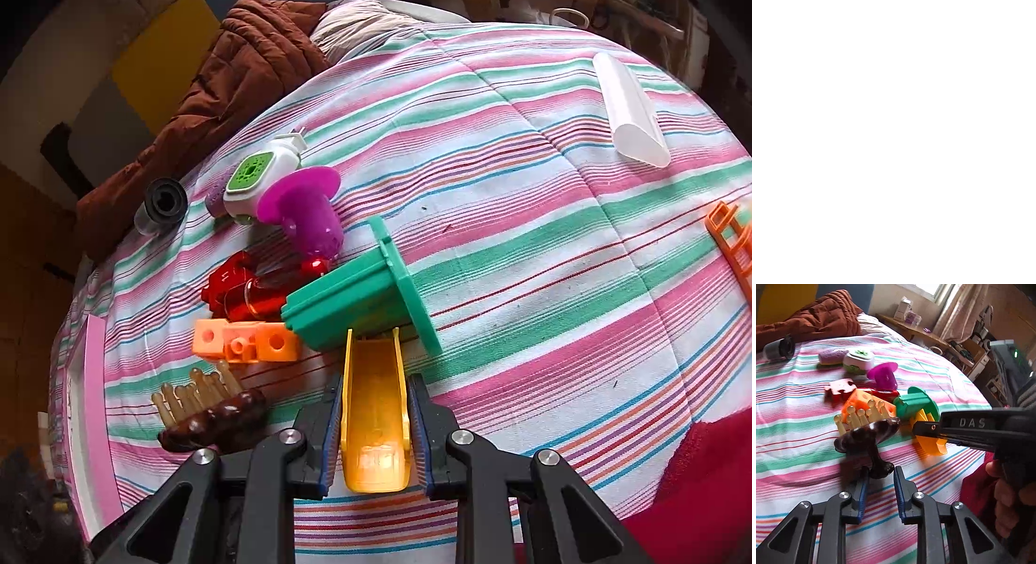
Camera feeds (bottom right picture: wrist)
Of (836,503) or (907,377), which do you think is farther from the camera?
(907,377)

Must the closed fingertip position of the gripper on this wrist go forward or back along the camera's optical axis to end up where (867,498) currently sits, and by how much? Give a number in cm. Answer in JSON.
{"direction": "back", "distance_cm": 1.8}

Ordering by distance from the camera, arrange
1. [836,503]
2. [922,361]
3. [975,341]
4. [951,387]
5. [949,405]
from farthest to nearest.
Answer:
[975,341] → [922,361] → [951,387] → [949,405] → [836,503]

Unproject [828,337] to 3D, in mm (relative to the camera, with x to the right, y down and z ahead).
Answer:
(-178, -251, 279)

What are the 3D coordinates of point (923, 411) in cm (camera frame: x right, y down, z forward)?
(3.8, -1.7, 18.4)

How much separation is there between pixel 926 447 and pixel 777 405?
20.8cm

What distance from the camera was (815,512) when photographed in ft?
0.18

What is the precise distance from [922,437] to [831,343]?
305 millimetres

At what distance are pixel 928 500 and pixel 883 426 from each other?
2.34 inches

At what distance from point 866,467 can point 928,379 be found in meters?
0.29

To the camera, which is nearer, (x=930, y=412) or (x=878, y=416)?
(x=878, y=416)

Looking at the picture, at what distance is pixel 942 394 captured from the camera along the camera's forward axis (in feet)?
0.99

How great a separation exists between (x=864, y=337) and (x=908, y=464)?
0.37 metres

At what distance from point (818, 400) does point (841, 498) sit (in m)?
0.14

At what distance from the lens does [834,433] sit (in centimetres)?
13.8

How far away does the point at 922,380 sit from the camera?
0.30 metres

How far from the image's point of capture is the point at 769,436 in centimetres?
9.7

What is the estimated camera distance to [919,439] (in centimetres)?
16.9

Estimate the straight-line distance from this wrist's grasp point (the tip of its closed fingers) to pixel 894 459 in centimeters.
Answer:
2.5

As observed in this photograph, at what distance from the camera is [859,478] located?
9.2cm

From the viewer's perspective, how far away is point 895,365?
217 millimetres

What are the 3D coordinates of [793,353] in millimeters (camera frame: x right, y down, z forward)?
(-213, -161, 194)

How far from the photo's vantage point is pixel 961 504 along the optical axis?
0.06 meters

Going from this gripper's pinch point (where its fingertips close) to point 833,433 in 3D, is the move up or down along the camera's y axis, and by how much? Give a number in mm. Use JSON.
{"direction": "up", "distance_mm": 35}

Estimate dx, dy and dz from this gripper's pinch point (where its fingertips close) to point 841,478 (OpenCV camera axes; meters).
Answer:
(-0.037, 0.007, -0.016)

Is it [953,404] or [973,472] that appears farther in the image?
[953,404]

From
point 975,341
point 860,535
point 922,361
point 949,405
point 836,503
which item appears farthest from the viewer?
point 975,341
